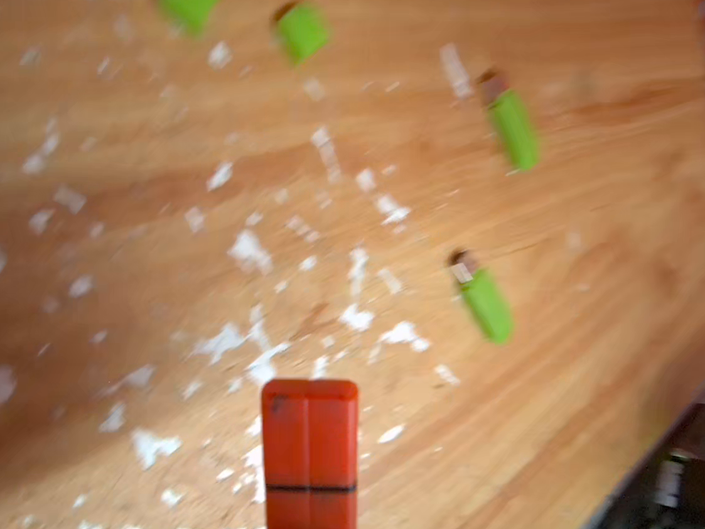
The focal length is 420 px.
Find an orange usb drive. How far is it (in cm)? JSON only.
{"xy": [311, 409], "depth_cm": 7.6}
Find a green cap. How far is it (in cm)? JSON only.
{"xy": [302, 25], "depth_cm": 18.0}
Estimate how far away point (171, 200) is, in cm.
15.9
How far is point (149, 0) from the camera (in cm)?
15.5
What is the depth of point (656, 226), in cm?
36.3
